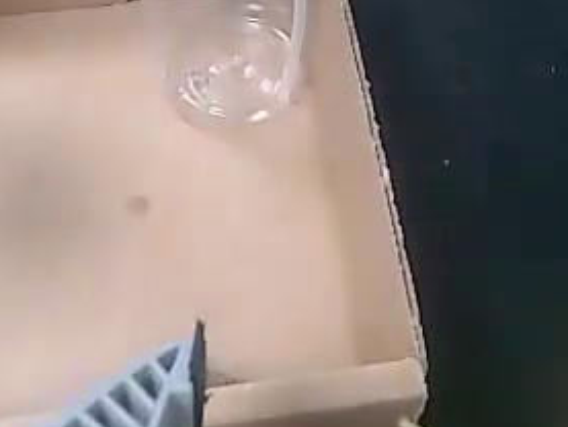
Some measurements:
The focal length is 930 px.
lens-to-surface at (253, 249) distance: 24 cm
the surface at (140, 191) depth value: 25 cm
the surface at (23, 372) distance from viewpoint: 22 cm
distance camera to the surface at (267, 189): 25 cm
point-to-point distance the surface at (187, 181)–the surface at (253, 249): 3 cm
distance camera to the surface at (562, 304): 23 cm
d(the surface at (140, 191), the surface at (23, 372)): 5 cm
